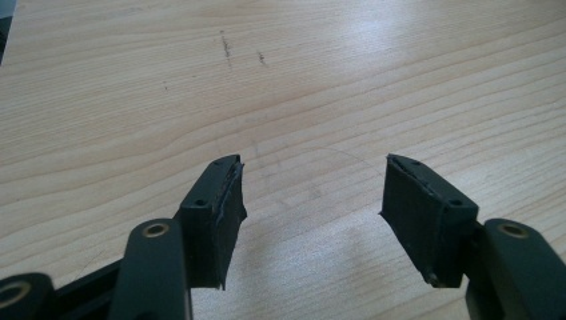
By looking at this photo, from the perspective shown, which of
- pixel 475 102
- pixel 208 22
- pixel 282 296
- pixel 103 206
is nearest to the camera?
pixel 282 296

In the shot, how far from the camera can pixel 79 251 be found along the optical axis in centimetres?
13.1

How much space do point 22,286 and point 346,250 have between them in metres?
0.106

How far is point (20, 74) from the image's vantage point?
0.630 ft

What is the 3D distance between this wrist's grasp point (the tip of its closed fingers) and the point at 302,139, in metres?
0.047

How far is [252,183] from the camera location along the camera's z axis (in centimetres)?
14.5

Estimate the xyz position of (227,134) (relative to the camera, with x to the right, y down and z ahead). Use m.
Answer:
(-0.031, -0.015, 0.161)

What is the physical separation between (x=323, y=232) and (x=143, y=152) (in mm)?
104

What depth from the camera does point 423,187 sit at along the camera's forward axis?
0.080m

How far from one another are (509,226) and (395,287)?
0.206 feet

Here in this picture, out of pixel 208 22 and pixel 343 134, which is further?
pixel 208 22

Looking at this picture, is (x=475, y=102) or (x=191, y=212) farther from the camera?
(x=475, y=102)

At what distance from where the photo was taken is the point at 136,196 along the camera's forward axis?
14.3cm

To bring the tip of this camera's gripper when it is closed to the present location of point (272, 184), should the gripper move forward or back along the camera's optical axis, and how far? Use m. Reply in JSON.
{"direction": "forward", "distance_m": 0.032}

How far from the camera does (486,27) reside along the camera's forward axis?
0.199 m

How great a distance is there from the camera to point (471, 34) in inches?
7.71

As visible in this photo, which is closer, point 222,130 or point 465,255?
point 465,255

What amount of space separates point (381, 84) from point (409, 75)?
20 millimetres

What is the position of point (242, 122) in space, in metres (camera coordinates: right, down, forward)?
(-0.023, -0.022, 0.164)

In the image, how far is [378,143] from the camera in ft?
0.504

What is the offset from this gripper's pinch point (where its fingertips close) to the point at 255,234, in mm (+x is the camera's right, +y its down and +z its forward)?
(-22, 32, 20)

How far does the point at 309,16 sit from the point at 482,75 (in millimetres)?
122

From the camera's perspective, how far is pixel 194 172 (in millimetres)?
149

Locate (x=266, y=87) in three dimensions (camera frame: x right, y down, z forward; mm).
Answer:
(-10, -45, 177)

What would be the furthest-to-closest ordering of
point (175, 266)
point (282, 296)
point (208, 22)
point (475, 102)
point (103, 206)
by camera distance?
point (208, 22) > point (475, 102) > point (103, 206) > point (282, 296) > point (175, 266)

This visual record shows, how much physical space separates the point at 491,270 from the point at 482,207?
0.088 metres

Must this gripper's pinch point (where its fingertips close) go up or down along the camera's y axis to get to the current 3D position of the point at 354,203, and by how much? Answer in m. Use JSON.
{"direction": "down", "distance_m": 0.019}
